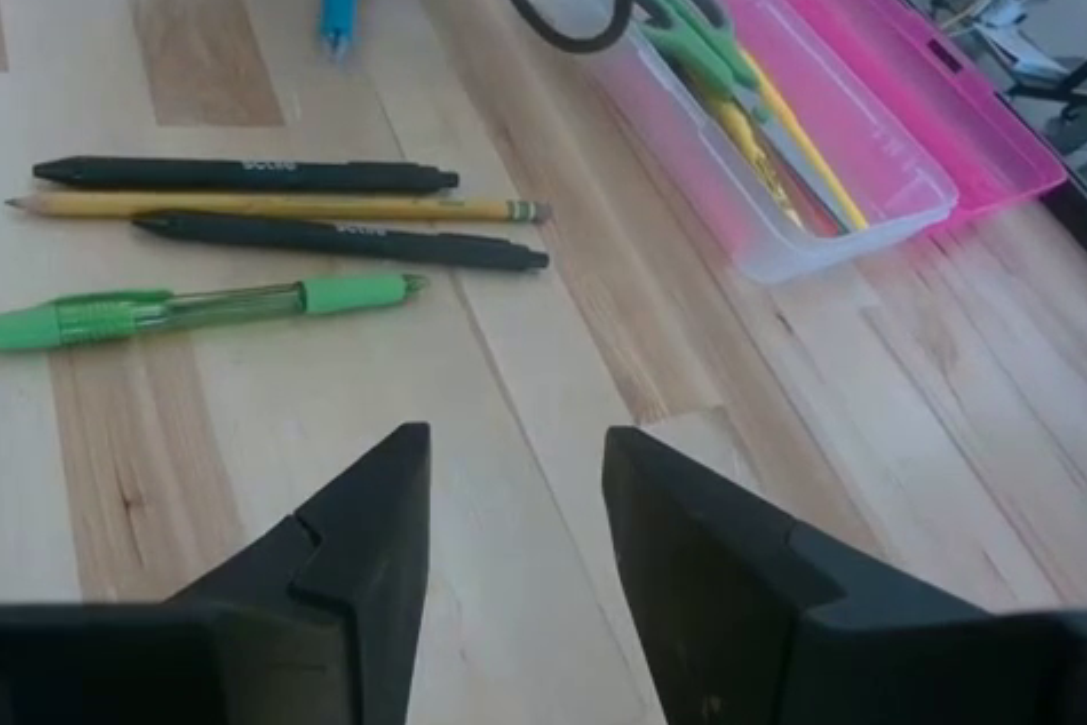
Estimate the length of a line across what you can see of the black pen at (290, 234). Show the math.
Real size ≈ 14.5 cm
Edge pixels: (133, 220), (548, 258)
Size in pixels = √((548 - 133)² + (258 - 220)²) = 417 px
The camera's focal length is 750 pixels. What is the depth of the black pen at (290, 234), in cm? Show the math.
Depth = focal length × real size / size in pixels = 750 × 14.5 / 417 = 26.1 cm
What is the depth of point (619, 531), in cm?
9.9
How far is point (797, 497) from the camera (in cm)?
27.2
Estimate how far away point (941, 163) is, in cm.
44.4
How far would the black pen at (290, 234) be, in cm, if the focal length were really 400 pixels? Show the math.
Depth = focal length × real size / size in pixels = 400 × 14.5 / 417 = 13.9 cm
